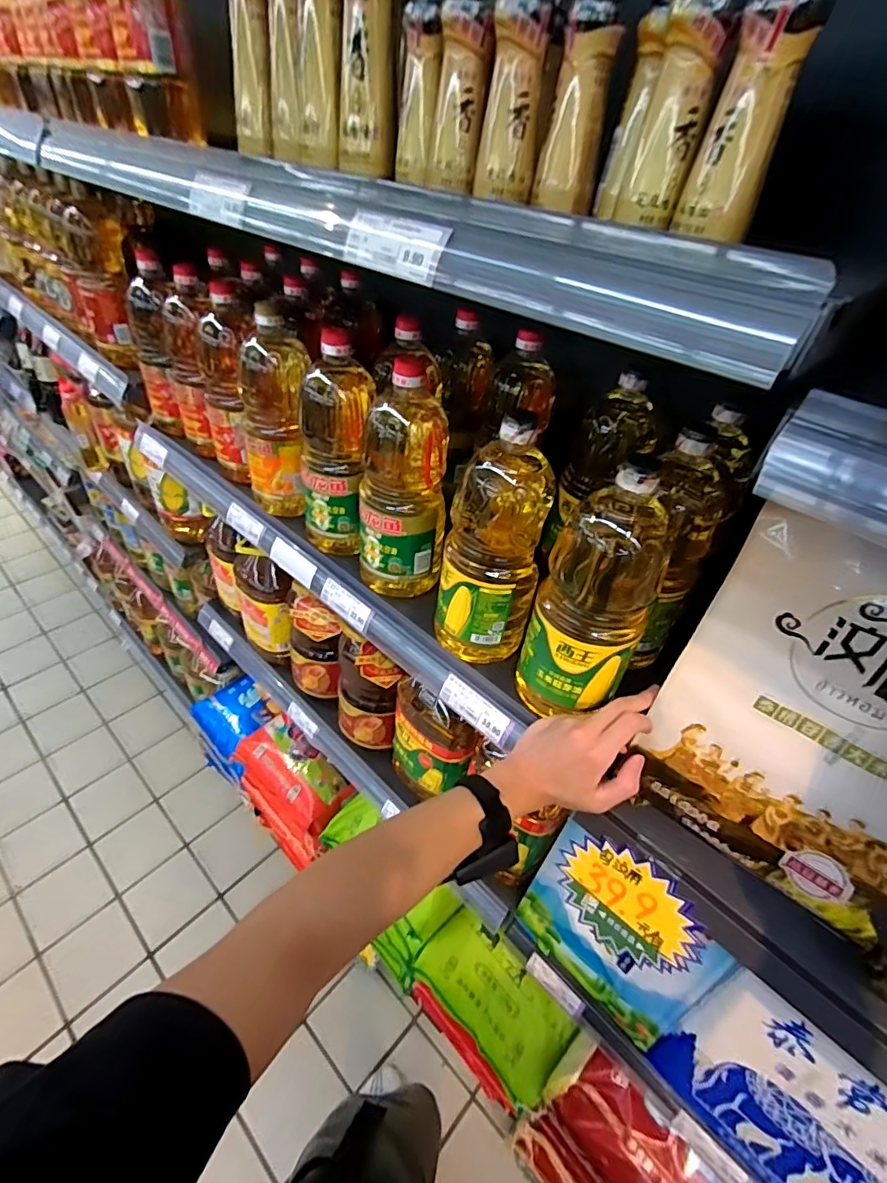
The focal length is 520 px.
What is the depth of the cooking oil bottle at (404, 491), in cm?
64.6
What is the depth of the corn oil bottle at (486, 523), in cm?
56.3
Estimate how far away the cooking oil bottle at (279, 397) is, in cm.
74.4
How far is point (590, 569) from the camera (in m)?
0.454
